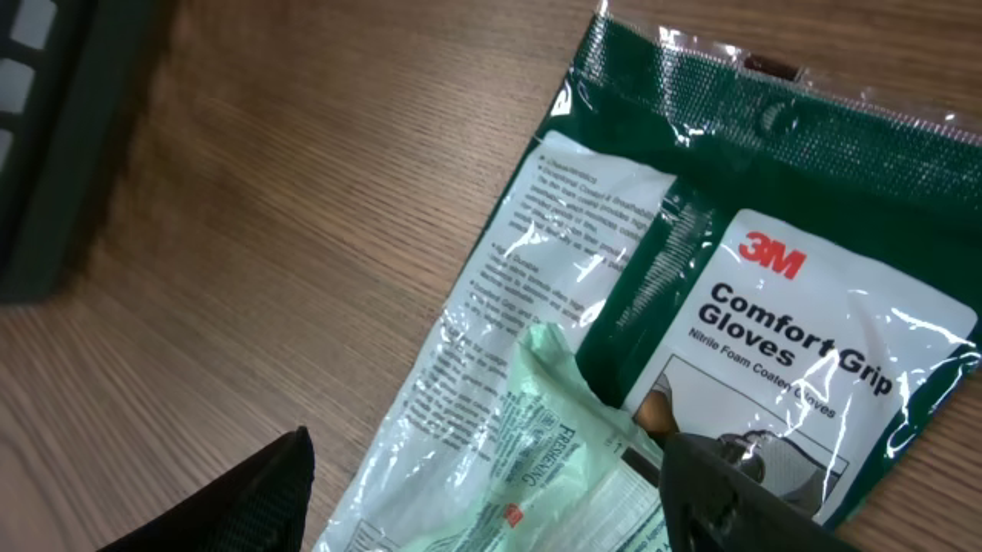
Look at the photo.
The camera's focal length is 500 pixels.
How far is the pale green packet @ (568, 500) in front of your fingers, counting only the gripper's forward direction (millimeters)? 18 millimeters
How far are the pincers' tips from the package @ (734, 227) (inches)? 4 inches
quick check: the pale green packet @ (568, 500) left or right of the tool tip right
